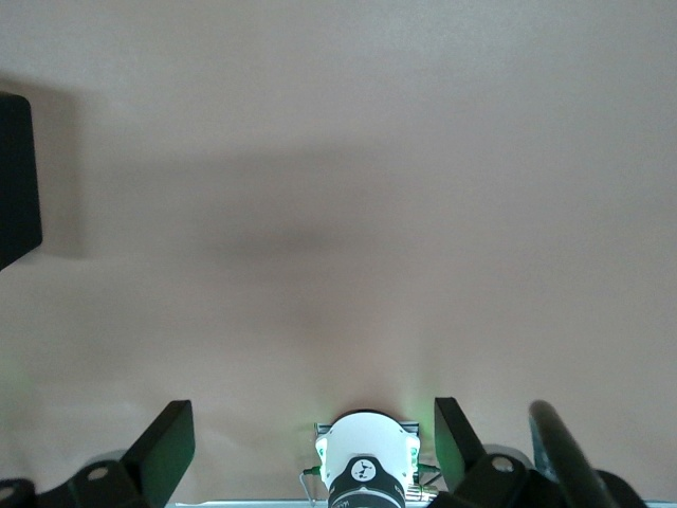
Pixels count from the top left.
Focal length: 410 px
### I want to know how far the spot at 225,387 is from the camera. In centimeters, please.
Roughly 73.2 centimetres from the viewpoint.

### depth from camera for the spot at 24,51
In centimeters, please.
Approximately 53.1 centimetres.

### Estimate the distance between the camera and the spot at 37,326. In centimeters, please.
Depth: 70.9 centimetres.

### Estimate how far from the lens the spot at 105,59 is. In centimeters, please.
52.7 centimetres from the camera.

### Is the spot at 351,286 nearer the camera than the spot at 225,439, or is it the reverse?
the spot at 351,286

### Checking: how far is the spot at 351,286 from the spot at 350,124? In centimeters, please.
The distance is about 23.9 centimetres.

